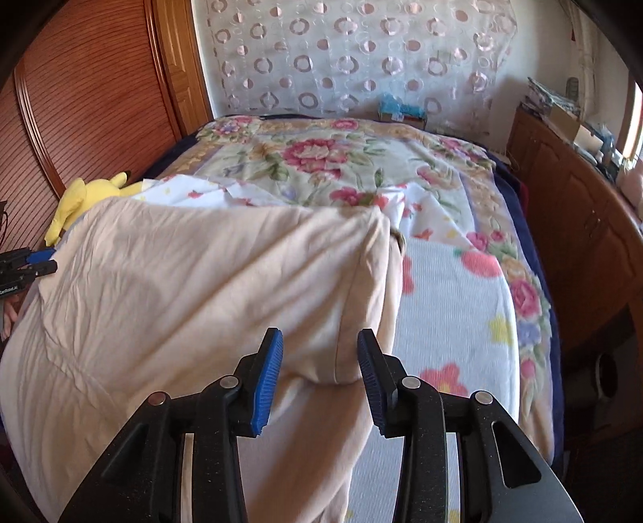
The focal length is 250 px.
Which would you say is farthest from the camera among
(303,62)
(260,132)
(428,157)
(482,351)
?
(303,62)

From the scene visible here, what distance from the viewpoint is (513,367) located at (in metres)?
0.209

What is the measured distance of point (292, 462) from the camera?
0.169m

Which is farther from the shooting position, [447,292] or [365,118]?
[365,118]

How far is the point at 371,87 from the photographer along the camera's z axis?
1410 mm

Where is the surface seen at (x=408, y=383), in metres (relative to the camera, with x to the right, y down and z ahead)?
(0.031, 0.037, 0.076)

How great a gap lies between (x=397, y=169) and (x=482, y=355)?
0.826 metres

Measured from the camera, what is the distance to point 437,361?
21.7 centimetres

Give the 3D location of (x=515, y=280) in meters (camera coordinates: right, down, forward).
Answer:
(0.569, 0.018, 0.553)

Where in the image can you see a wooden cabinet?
(571, 209)

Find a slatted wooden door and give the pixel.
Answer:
(80, 101)

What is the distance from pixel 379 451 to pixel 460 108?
203.6 centimetres

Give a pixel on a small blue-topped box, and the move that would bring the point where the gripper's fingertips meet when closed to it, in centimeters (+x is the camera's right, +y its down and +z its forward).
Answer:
(402,109), offset (58.3, -118.6, 125.2)

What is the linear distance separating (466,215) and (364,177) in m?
0.386

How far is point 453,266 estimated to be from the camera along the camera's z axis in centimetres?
28.2

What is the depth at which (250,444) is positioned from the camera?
181 mm

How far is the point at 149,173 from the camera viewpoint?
2.779ft

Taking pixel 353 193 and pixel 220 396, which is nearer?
pixel 220 396

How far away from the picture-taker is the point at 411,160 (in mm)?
902

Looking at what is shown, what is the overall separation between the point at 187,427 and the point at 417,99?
6.614ft
